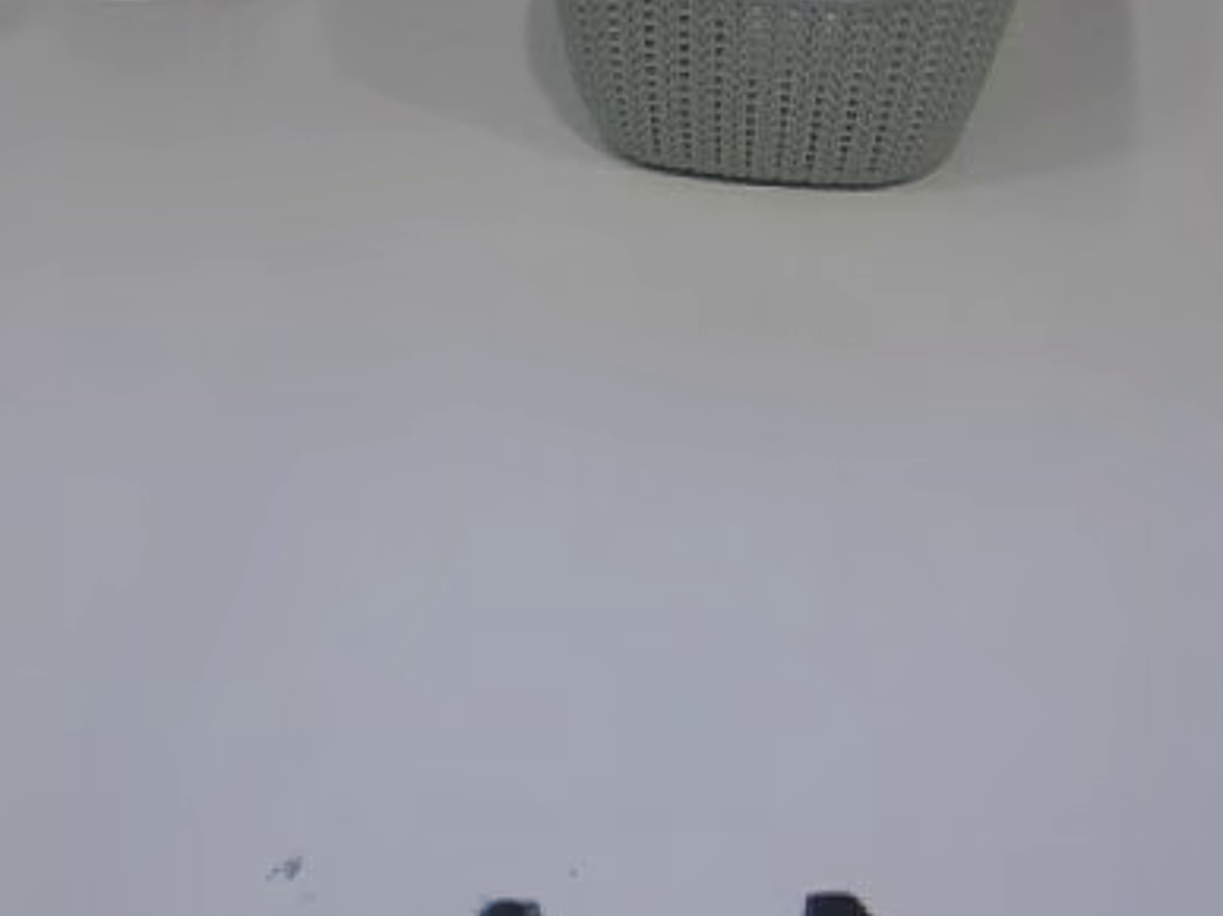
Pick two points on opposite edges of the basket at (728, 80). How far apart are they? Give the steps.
Real size ~ 13.1 cm
Edges: (570, 53), (993, 53)
Size in the image = 993 - 570 = 423 px
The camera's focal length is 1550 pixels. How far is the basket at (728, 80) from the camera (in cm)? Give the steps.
Distance = focal length * real size / size in the image = 1550 * 13.1 / 423 = 48.0 cm
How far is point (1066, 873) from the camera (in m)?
0.362
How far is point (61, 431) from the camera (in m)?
0.441
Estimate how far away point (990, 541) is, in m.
0.422
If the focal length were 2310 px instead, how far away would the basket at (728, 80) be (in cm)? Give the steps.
Distance = focal length * real size / size in the image = 2310 * 13.1 / 423 = 71.5 cm
